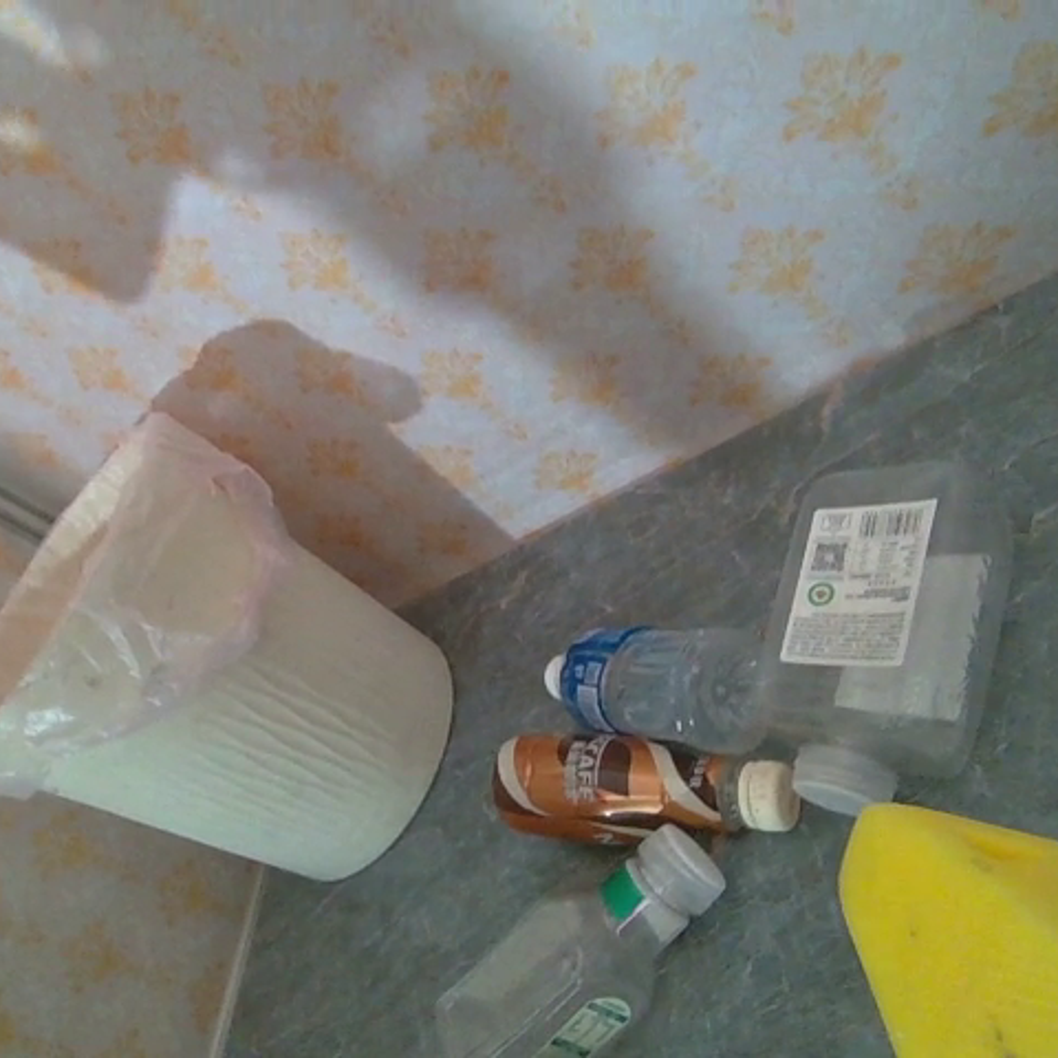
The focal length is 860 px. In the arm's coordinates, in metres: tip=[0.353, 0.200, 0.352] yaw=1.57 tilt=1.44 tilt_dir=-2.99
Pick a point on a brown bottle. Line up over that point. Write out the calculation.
Brown bottle: at (576, 787)
Where the gripper would land: right of the picture
Offset right in the picture ≈ -0.172 m
Offset up in the picture ≈ 0.227 m
Picture right, in the arm's axes = (cos(yaw), sin(yaw)) = (cos(1.57), sin(1.57)) = (0.001, 1.000)
Picture up, in the arm's axes = (-sin(yaw), cos(yaw)) = (-1.000, 0.001)
Move = offset right · picture right + offset up · picture up = -0.172 · (0.001, 1.000) + 0.227 · (-1.000, 0.001) = (-0.227, -0.172) m
Goal = tip + move = (0.353, 0.200) + (-0.227, -0.172) = (0.126, 0.028) m
Length of the move = √((-0.227)² + (-0.172)²) = 0.285 m
Already lined up (within 0.02 m)? 0.285 ≥ 0.02, so no
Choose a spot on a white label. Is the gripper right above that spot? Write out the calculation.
White label: at (860, 567)
Where the gripper would land: right of the picture
Offset right in the picture ≈ 0.008 m, after correcting for the viewing angle (in raw pixels, the point is left of the landing spot)
Offset up in the picture ≈ 0.255 m
Picture right, in the arm's axes = (cos(yaw), sin(yaw)) = (cos(1.57), sin(1.57)) = (0.001, 1.000)
Picture up, in the arm's axes = (-sin(yaw), cos(yaw)) = (-1.000, 0.001)
Move = offset right · picture right + offset up · picture up = 0.008 · (0.001, 1.000) + 0.255 · (-1.000, 0.001) = (-0.255, 0.008) m
Goal = tip + move = (0.353, 0.200) + (-0.255, 0.008) = (0.098, 0.208) m
Length of the move = √((-0.255)² + 0.008²) = 0.255 m
Lined up (within 0.02 m)? 0.255 ≥ 0.02, so no
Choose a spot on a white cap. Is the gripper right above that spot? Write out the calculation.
White cap: at (768, 803)
Where the gripper would land: right of the picture
Offset right in the picture ≈ -0.086 m
Offset up in the picture ≈ 0.185 m
Picture right, in the arm's axes = (cos(yaw), sin(yaw)) = (cos(1.57), sin(1.57)) = (0.001, 1.000)
Picture up, in the arm's axes = (-sin(yaw), cos(yaw)) = (-1.000, 0.001)
Move = offset right · picture right + offset up · picture up = -0.086 · (0.001, 1.000) + 0.185 · (-1.000, 0.001) = (-0.185, -0.086) m
Goal = tip + move = (0.353, 0.200) + (-0.185, -0.086) = (0.168, 0.114) m
Length of the move = √((-0.185)² + (-0.086)²) = 0.204 m
Lined up (within 0.02 m)? 0.204 ≥ 0.02, so no
